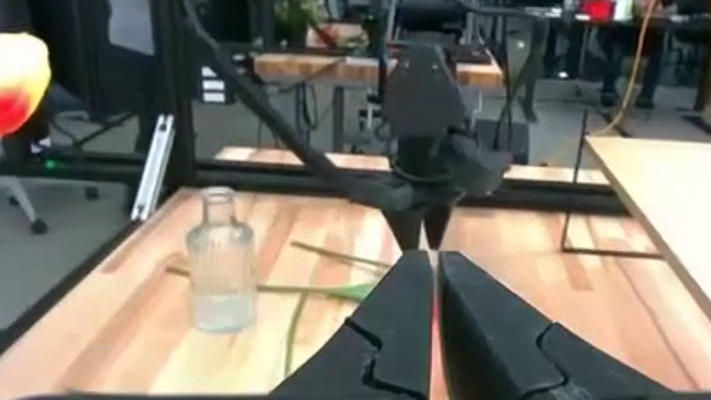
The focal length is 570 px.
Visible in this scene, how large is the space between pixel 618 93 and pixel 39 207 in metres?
3.57

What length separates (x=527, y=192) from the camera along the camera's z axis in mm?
796

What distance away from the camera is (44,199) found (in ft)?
9.05

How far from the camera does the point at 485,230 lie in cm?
72.2

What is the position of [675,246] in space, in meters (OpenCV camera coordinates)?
(0.223, 0.032, 0.384)

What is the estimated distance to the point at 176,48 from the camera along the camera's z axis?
75.1 cm

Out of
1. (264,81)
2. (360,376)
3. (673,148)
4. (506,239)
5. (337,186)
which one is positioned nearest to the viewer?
(360,376)

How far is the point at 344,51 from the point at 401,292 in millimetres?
1807

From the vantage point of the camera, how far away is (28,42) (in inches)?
9.01

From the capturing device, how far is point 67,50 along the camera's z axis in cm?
339.3

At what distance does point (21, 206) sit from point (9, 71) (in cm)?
268.5

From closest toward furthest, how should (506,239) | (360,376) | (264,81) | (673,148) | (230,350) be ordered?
1. (360,376)
2. (230,350)
3. (673,148)
4. (506,239)
5. (264,81)

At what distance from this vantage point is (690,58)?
3789mm

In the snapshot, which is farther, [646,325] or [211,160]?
[211,160]

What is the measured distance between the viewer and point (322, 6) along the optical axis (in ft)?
6.30

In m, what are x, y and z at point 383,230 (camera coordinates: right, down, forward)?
(0.036, 0.038, 0.719)

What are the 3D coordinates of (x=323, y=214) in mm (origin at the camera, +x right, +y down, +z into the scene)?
(-40, 19, 760)

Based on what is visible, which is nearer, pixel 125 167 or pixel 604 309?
pixel 604 309

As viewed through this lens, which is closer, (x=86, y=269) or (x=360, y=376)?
(x=360, y=376)

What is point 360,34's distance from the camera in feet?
6.63

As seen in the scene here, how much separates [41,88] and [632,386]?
24.0 centimetres

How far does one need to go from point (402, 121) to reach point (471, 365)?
39.3 cm

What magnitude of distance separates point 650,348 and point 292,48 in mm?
1591
